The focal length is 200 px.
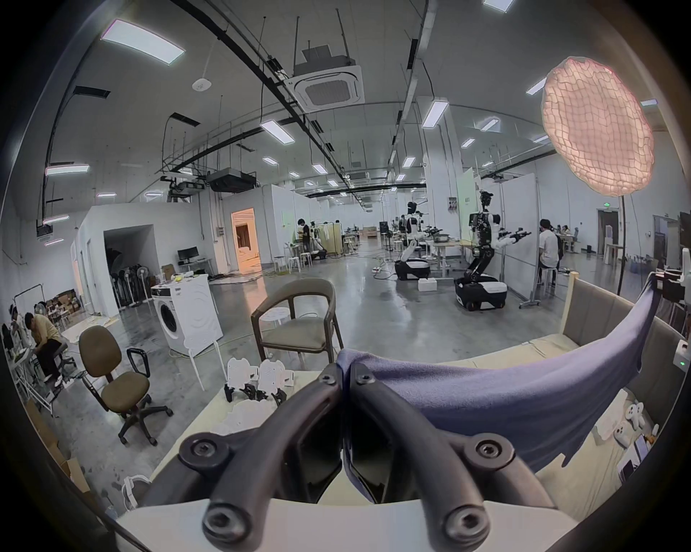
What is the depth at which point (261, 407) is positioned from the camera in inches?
25.74

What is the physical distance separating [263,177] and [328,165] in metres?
2.489

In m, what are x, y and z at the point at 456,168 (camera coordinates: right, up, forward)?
(3.183, 3.108, 4.791)

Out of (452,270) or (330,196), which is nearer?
(452,270)

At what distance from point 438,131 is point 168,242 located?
9.069m

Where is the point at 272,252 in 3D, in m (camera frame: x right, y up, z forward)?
(-2.512, 0.825, 6.704)

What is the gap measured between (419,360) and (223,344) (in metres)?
2.205

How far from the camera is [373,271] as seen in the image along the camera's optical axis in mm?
4974

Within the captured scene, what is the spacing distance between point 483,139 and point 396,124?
3.380 m

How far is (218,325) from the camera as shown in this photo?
221.3 centimetres

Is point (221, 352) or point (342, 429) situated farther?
point (221, 352)

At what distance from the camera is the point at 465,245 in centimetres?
320.6

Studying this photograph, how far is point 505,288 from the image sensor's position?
7.072 ft

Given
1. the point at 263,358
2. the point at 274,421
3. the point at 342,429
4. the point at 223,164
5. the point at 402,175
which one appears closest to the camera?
the point at 274,421

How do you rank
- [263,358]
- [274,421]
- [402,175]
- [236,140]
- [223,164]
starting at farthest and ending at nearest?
[402,175]
[223,164]
[236,140]
[263,358]
[274,421]

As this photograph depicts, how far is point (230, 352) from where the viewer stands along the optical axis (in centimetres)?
195.8

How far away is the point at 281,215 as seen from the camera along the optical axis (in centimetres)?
663.8

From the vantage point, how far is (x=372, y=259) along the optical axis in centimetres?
632.5

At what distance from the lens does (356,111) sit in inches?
191.94

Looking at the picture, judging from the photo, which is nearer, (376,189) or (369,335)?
(369,335)

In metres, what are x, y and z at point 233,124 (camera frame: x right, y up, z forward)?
(-3.058, 4.125, 3.966)

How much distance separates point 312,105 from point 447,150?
4242mm

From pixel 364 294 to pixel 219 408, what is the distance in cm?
302.8
